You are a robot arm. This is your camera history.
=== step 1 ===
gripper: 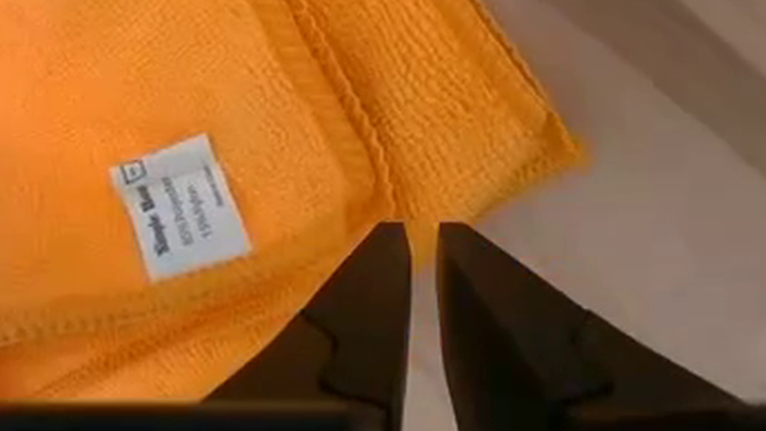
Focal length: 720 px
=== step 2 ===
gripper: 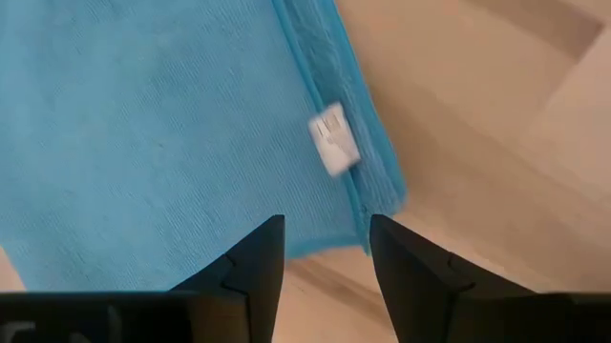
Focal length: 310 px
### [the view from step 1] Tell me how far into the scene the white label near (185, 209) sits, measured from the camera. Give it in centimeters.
14.2 cm.

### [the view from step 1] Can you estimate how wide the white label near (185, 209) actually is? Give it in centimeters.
2.1 cm.

